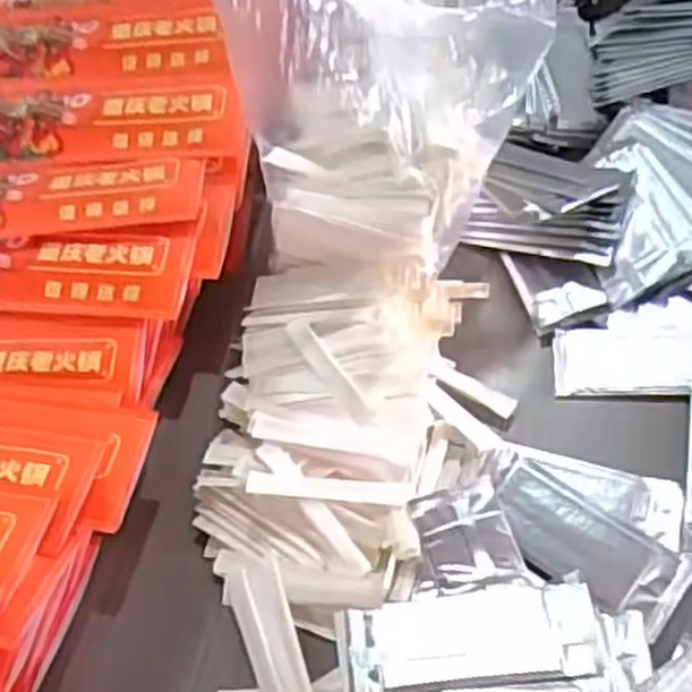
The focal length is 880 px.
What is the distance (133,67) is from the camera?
2.088ft

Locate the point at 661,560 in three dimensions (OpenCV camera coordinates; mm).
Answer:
(170, 116, 457)

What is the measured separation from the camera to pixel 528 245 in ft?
1.962

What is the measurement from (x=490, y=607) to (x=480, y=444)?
0.103 m

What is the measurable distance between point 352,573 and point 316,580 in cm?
2.0

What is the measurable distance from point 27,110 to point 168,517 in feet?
0.990

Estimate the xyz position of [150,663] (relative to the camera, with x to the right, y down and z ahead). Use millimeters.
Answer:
(-103, 169, 459)

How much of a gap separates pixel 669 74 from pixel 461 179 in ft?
0.629

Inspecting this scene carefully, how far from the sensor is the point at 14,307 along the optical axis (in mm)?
562

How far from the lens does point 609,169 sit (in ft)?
1.995

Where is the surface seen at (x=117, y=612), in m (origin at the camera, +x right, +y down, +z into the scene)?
(-0.125, 0.148, 0.481)

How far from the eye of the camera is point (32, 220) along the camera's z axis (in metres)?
0.582

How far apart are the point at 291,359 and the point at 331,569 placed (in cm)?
12.6

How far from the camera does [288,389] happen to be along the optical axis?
1.683 feet

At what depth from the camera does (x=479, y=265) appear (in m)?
0.602

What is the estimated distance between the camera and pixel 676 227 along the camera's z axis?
1.868 ft

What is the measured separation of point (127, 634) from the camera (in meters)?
0.471
